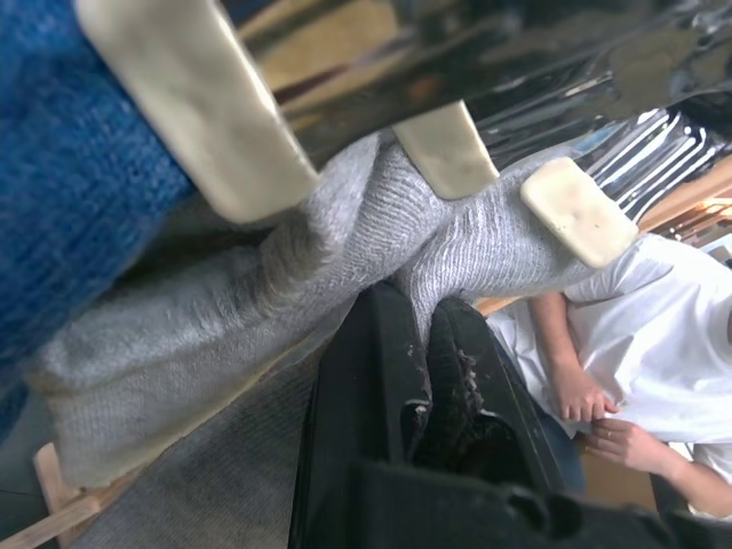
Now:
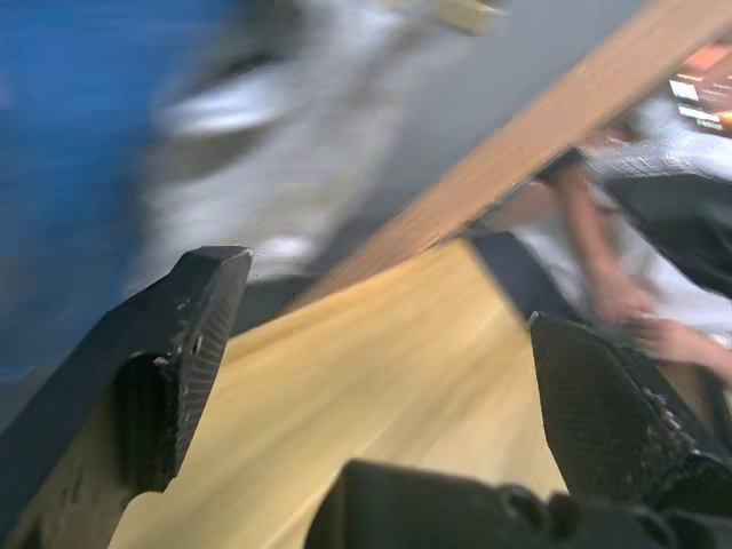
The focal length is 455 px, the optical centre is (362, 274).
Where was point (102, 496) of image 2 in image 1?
on the gripper
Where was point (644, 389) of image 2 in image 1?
on the gripper
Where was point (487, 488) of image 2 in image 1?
on the gripper
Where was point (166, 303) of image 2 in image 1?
on the gripper
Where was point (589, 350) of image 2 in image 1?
on the gripper
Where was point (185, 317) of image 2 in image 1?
on the gripper
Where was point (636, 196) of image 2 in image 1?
moved
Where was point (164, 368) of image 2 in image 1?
on the gripper
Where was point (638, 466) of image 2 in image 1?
on the gripper
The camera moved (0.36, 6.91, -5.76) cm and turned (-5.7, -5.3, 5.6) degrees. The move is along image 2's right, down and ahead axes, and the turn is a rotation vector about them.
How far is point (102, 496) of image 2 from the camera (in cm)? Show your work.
In image 1: it moves with the camera, so can't triangulate
Depth ≈ 5.8 cm
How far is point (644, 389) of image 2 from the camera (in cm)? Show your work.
In image 1: it moves with the camera, so can't triangulate
Depth ≈ 7.0 cm
